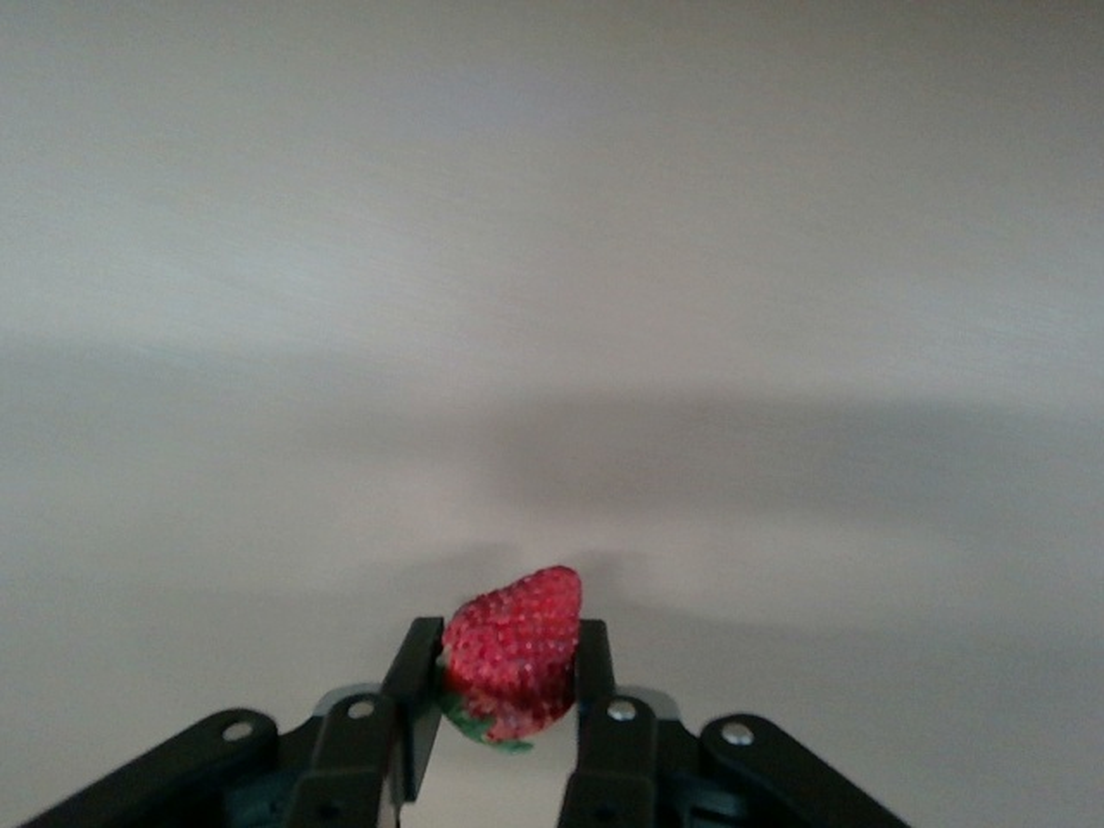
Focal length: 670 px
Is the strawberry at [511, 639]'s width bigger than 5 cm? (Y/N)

N

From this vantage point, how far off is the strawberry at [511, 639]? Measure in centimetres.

around 13.0 cm

